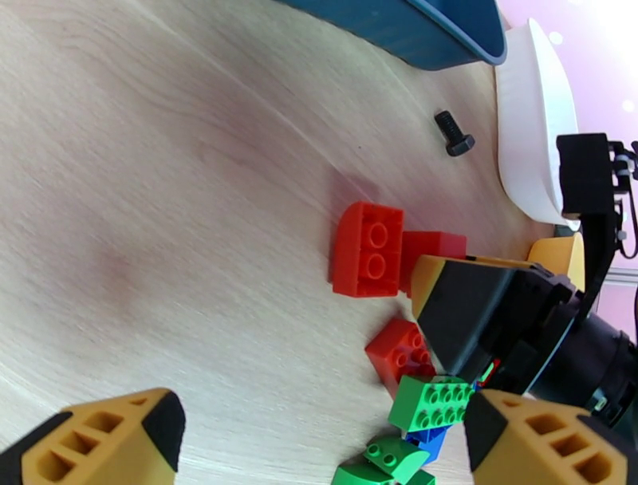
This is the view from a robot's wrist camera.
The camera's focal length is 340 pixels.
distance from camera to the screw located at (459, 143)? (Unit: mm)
Somewhere near 225 mm.

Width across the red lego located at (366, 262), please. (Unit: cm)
3.6 cm or so.

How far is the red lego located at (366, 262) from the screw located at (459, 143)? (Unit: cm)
Estimated: 12.9 cm.

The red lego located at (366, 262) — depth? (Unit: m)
I'd estimate 0.169 m.

